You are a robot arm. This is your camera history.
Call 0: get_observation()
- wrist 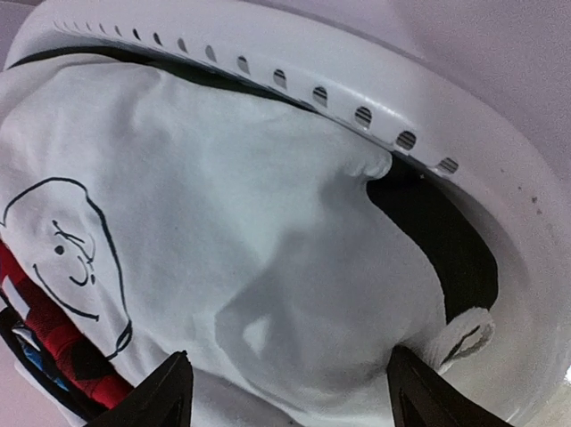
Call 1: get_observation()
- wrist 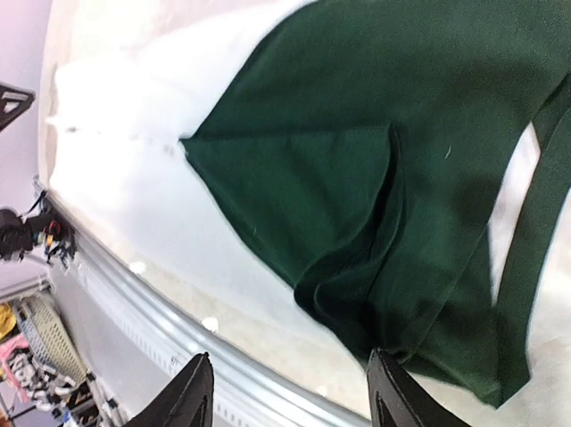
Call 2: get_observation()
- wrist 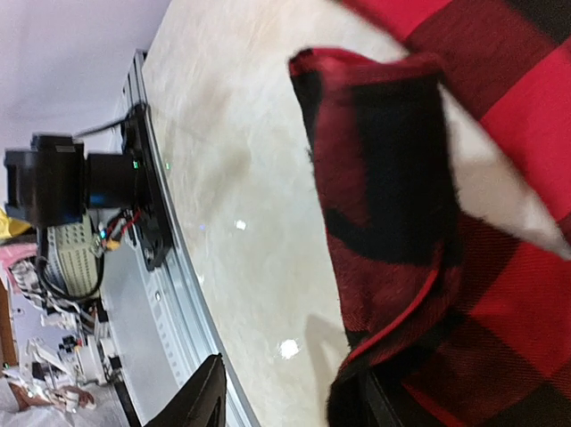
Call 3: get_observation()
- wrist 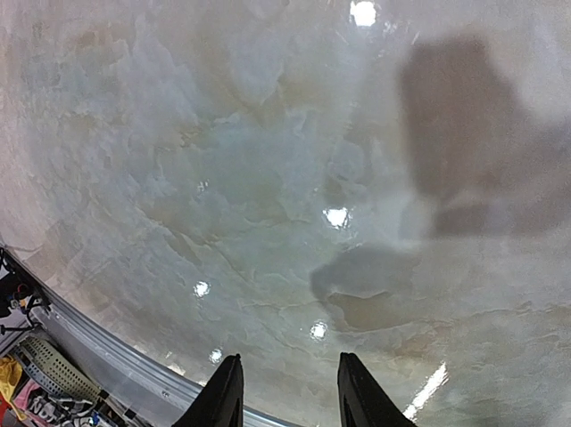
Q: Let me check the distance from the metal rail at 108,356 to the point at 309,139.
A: 19.2 inches
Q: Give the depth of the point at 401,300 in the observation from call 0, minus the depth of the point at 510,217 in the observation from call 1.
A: -1.8 inches
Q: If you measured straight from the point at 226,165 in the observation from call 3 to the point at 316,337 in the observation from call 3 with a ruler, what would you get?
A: 4.3 inches
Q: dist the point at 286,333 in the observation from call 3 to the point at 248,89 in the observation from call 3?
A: 5.5 inches
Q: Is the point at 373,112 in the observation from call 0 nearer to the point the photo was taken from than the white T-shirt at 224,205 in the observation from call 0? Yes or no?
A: Yes
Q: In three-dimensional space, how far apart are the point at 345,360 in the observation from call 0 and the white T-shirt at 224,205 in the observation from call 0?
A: 2.7 inches
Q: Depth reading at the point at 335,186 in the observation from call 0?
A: 3.7 inches
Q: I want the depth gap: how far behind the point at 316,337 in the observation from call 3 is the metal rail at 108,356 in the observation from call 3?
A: 9.0 inches
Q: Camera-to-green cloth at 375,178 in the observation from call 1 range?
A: 6.5 inches
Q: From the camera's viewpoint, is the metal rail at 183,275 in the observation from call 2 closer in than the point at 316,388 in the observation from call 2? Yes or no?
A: No
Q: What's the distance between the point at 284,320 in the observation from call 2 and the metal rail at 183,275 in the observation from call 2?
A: 5.0 inches
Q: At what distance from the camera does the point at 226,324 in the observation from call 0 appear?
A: 4.1 inches
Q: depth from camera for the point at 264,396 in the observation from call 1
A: 10.5 inches
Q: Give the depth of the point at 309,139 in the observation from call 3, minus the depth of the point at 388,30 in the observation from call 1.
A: -0.9 inches
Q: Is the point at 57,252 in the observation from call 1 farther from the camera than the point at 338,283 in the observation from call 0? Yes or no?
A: Yes
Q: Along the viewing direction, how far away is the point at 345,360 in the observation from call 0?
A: 3.6 inches
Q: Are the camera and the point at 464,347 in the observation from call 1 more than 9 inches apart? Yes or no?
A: No
